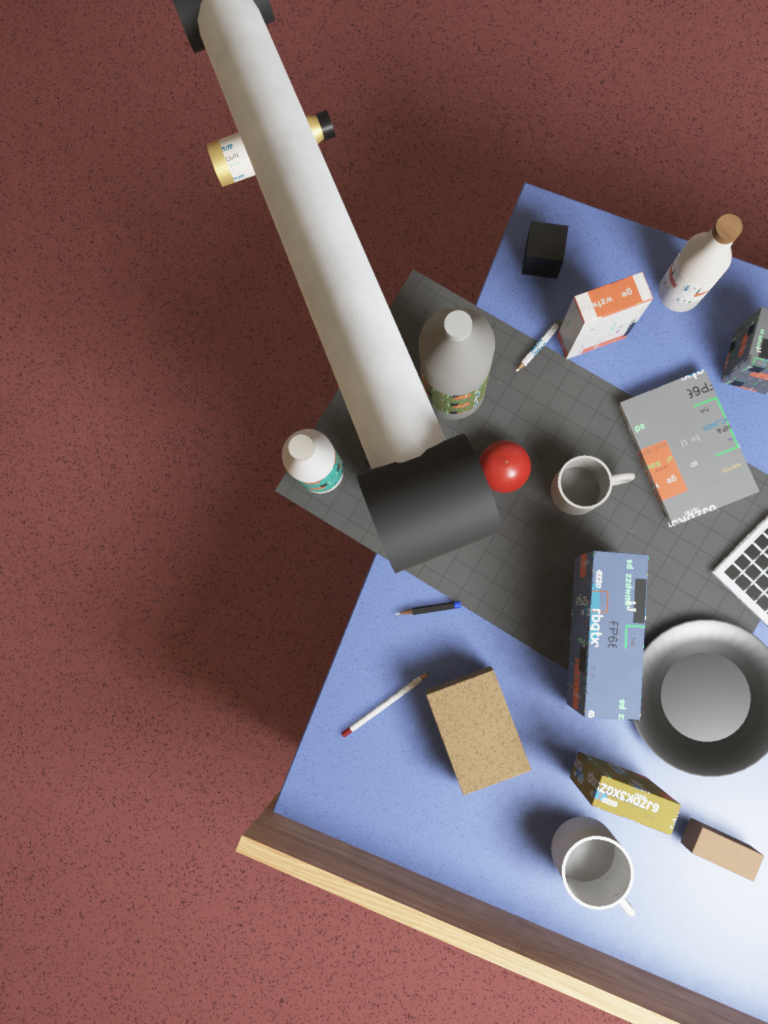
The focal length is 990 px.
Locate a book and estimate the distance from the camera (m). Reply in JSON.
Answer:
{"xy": [687, 448], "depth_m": 1.321}

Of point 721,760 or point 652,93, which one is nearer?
point 721,760

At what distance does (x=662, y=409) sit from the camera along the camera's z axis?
1.328m

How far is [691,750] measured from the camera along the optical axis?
4.246 ft

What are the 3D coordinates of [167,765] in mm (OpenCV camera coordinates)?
(-425, 498, 1938)

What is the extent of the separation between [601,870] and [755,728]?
0.901ft

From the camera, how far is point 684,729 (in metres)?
1.303

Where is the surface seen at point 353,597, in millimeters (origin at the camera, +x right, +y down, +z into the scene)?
(-60, 169, 1951)

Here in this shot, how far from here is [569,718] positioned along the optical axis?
1.319 m

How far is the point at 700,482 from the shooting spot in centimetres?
131.6

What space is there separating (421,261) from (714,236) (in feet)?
3.060

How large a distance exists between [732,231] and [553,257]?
0.247m

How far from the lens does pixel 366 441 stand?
0.642 meters

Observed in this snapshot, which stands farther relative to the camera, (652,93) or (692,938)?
(652,93)

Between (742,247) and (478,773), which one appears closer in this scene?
(478,773)

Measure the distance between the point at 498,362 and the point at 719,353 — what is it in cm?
30.3

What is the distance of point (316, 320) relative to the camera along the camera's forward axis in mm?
683

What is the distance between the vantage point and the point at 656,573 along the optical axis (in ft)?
4.359
